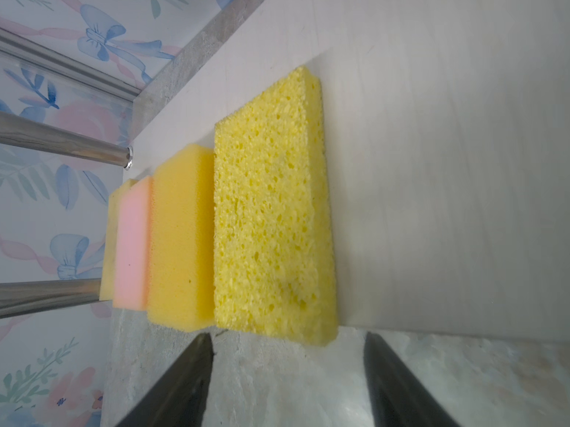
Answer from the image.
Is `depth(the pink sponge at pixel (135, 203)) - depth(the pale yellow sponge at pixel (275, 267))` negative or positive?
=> Positive
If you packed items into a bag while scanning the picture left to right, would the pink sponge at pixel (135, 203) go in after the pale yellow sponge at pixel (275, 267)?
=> No
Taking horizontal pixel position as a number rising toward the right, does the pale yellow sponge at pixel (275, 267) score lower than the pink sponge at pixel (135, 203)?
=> No
